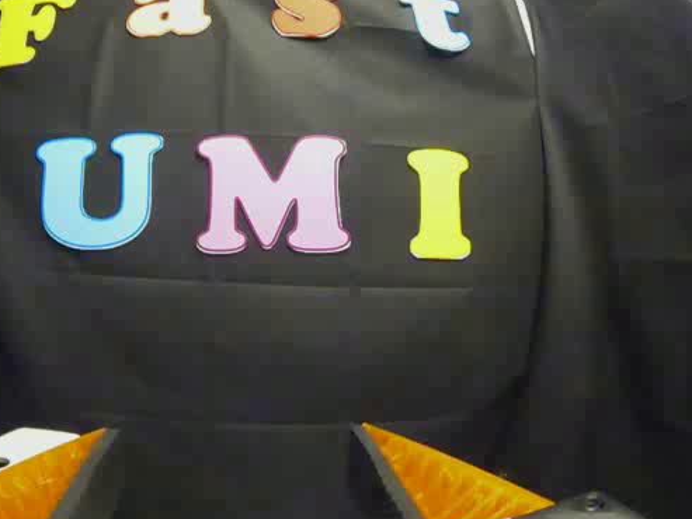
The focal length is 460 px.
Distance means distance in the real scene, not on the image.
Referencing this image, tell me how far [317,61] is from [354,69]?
0.10m

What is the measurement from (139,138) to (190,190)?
204 mm

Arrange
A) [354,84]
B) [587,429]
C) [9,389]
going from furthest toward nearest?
[354,84] > [587,429] > [9,389]

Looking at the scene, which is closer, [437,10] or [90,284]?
[90,284]

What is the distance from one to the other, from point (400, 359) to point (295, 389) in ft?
0.83

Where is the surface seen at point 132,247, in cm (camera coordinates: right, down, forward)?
(-46.4, -2.9, 93.0)

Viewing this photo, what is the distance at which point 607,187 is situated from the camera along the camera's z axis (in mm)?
1023

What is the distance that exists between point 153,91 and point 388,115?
0.61m

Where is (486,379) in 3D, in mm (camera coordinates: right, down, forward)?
(368, 341, 1099)

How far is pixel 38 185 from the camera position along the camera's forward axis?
35.43 inches

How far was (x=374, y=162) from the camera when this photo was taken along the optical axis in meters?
1.10

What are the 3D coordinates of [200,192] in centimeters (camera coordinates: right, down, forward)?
(-32.4, -17.3, 98.8)

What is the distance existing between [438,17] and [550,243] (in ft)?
2.76

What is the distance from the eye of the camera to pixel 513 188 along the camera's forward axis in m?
1.18

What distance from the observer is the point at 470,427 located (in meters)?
1.08

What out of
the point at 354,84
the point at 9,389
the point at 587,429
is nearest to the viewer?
the point at 9,389

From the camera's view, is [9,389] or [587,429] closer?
[9,389]

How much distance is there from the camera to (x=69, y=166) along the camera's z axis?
927 mm

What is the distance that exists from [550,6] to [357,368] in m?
1.38

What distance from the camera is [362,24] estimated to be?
1.19m

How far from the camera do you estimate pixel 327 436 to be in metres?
0.98

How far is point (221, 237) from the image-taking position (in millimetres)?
981

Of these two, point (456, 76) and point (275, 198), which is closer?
point (275, 198)
